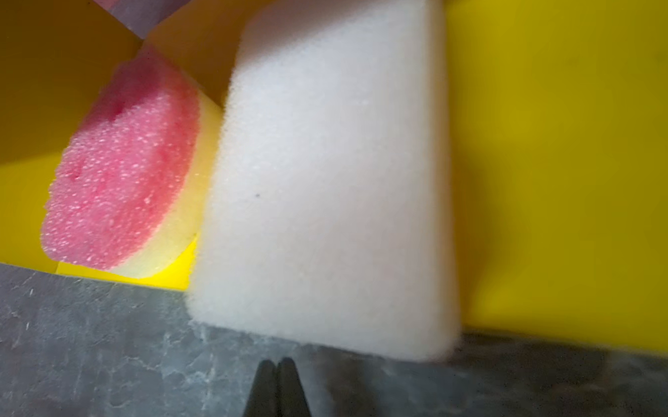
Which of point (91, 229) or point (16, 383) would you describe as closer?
point (91, 229)

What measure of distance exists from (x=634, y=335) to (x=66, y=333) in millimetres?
264

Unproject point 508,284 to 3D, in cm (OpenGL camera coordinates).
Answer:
(3.8, -1.6, -8.7)

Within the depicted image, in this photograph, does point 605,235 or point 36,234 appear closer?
point 605,235

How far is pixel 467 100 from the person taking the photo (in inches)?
4.10

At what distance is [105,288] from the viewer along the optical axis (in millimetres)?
189

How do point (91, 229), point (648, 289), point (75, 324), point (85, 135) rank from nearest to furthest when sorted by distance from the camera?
point (648, 289)
point (91, 229)
point (85, 135)
point (75, 324)

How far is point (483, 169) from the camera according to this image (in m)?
0.096

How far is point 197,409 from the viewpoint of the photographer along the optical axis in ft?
0.424

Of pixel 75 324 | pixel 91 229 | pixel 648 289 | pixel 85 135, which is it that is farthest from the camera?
pixel 75 324

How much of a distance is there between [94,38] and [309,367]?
278 millimetres

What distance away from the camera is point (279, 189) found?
0.092 meters

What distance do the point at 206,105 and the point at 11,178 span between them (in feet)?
0.521

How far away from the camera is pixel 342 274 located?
77mm

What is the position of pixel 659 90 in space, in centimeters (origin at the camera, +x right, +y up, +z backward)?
(6.8, 2.4, -8.5)

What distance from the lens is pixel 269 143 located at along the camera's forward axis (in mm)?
100

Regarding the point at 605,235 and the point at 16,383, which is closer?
the point at 605,235

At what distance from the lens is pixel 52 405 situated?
0.178 metres

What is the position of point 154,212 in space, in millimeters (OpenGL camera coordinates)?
(-73, -2, -125)

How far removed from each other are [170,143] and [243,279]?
67 mm

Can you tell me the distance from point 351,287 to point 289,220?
0.077 ft

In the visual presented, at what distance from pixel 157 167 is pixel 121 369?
0.108 metres

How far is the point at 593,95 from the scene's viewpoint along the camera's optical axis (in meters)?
0.091
